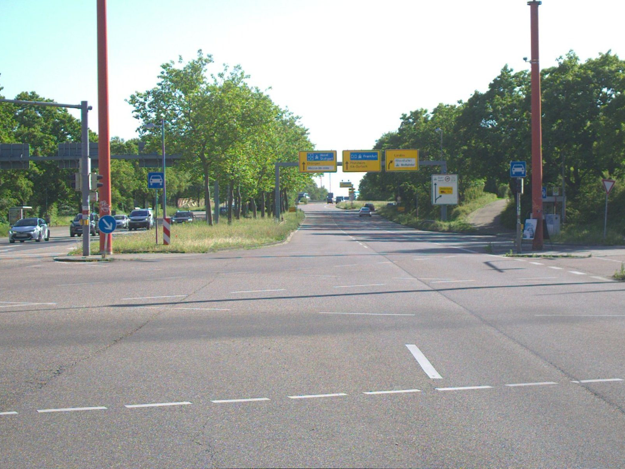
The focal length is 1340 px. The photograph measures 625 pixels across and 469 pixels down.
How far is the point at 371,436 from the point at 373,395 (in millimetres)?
2121

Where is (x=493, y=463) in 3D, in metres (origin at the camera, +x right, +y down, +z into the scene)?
(1.15, 1.45, 8.53)

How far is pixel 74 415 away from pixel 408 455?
3030mm

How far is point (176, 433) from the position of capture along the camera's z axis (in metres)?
9.61

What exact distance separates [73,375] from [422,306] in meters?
9.87

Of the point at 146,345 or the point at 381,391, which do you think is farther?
the point at 146,345

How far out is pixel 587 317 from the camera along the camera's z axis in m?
19.6

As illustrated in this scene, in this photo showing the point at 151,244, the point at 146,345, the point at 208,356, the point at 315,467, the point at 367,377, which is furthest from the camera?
the point at 151,244

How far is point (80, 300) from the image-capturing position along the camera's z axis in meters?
23.0

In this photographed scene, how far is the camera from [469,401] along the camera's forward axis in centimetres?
1125

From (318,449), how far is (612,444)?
202cm

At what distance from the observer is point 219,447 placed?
9.10 meters

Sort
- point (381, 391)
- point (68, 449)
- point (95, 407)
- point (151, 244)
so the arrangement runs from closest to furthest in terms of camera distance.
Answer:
point (68, 449)
point (95, 407)
point (381, 391)
point (151, 244)

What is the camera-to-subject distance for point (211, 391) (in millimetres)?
11730

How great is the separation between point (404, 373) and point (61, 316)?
8.09 meters

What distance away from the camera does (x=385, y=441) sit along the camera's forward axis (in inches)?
369

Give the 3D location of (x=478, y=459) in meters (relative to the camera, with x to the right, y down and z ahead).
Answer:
(1.06, 1.43, 8.55)

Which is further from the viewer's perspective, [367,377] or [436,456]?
[367,377]

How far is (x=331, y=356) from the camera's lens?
14402mm

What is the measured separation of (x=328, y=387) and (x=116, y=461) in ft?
12.6

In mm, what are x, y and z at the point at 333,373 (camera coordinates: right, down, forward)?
(208, 1343, 12991)

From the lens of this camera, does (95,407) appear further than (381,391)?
No

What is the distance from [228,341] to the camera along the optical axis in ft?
52.3
